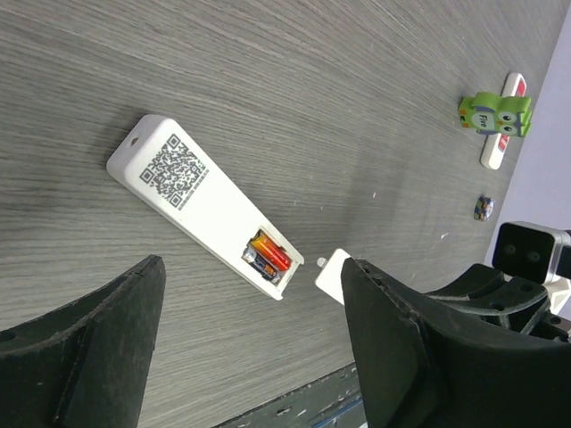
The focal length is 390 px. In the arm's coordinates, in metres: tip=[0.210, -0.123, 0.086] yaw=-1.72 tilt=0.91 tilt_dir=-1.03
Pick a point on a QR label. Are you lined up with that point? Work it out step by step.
QR label: at (176, 171)
Going straight down, the gripper lands at: (177, 225)
Offset right in the image ≈ 0.001 m
Offset up in the image ≈ 0.026 m
Image right, in the arm's axes = (cos(yaw), sin(yaw)) = (cos(-1.72), sin(-1.72)) = (-0.149, -0.989)
Image up, in the arm's axes = (-sin(yaw), cos(yaw)) = (0.989, -0.149)
Move = offset right × image right + offset up × image up = 0.001 × (-0.149, -0.989) + 0.026 × (0.989, -0.149) = (0.026, -0.005) m
New position = tip + move = (0.210, -0.123) + (0.026, -0.005) = (0.236, -0.128) m
Distance to move = √(0.026² + (-0.005)²) = 0.026 m
Lined up (within 0.02 m)? 0.026 ≥ 0.02, so no
